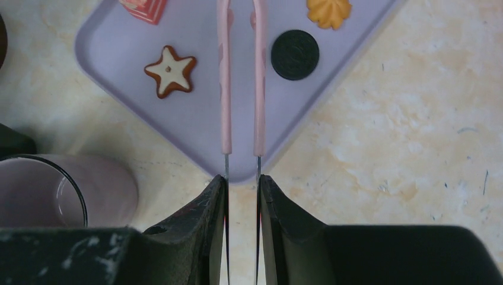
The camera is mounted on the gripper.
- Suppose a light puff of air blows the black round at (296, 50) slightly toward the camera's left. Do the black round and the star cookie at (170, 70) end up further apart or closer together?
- closer together
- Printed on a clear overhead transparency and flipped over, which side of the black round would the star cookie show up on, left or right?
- right
